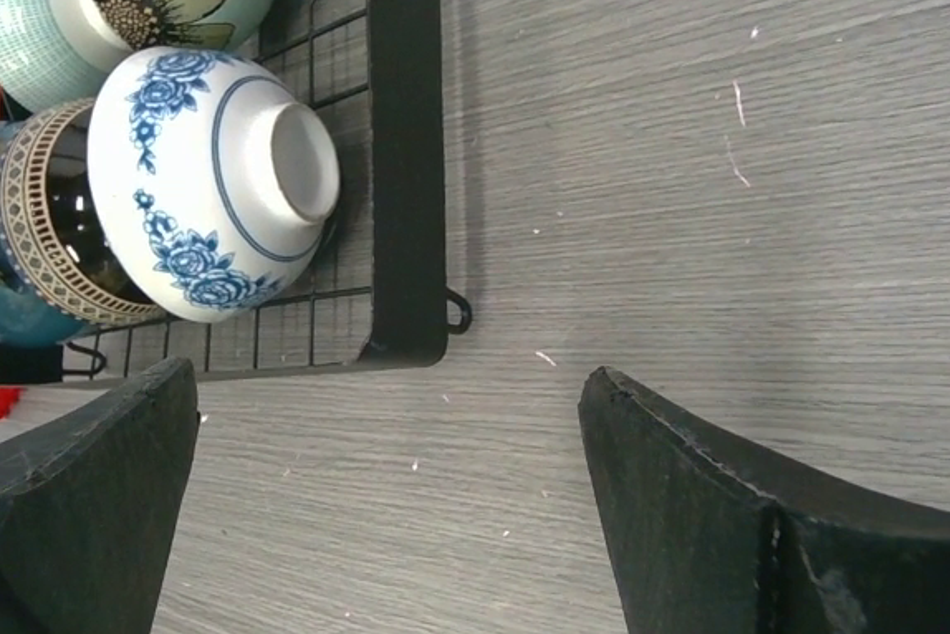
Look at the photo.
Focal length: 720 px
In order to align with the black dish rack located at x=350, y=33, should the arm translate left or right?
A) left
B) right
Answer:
A)
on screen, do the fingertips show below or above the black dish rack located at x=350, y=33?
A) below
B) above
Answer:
A)
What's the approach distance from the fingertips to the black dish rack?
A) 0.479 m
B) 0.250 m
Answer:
B)
